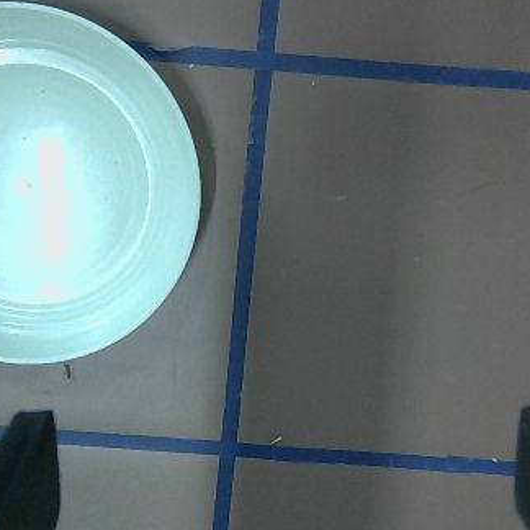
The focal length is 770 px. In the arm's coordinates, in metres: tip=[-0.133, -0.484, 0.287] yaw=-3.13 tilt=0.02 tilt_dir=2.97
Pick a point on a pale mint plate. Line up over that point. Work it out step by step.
Pale mint plate: at (18, 167)
Spot straight below the gripper: (254, 202)
Offset right in the picture ~ -0.134 m
Offset up in the picture ~ 0.024 m
Picture right, in the arm's axes = (cos(yaw), sin(yaw)) = (cos(-3.13), sin(-3.13)) = (-1.000, -0.012)
Picture up, in the arm's axes = (-sin(yaw), cos(yaw)) = (0.012, -1.000)
Move = offset right * picture right + offset up * picture up = -0.134 * (-1.000, -0.012) + 0.024 * (0.012, -1.000) = (0.134, -0.022) m
New position = tip + move = (-0.133, -0.484) + (0.134, -0.022) = (0.001, -0.506) m
Distance to move = sqrt(0.134**2 + (-0.022)**2) = 0.136 m
Already lined up (within 0.02 m)? 0.136 >= 0.02, so no
